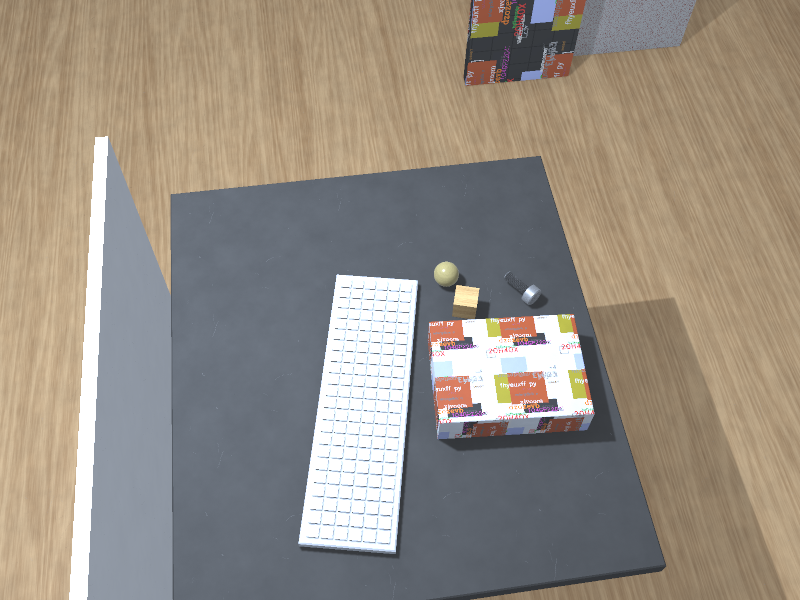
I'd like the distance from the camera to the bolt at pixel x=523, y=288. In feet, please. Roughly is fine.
Its depth is about 4ft.
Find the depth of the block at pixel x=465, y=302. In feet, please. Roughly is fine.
It's 4ft away.
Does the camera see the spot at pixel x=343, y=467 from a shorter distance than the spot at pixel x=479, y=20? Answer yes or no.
Yes
